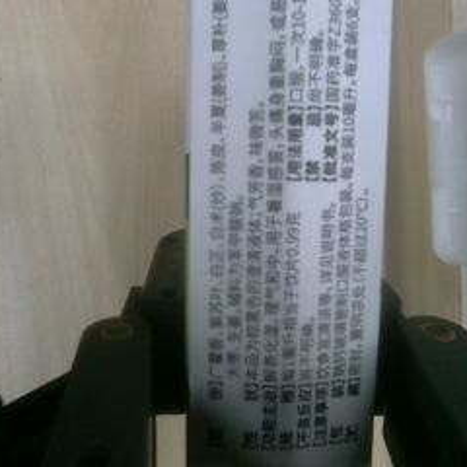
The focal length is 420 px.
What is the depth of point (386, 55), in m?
0.07
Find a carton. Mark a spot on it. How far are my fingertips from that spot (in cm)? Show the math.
Where the fingertips would meet: at (244, 257), depth ≈ 11.2 cm
Carton: at (287, 222), depth ≈ 6.6 cm
Forward = object depth - fingertip depth = 6.6 - 11.2 = -4.6 cm
Right of the fingertips ≈ 0.3 cm
Down from the fingertips ≈ -0.8 cm
Distance = √(forward² + right² + down²) = √((-4.6)² + 0.3² + (-0.8)²) = 4.7 cm
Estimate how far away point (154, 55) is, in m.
0.18
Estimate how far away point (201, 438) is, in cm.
7.0
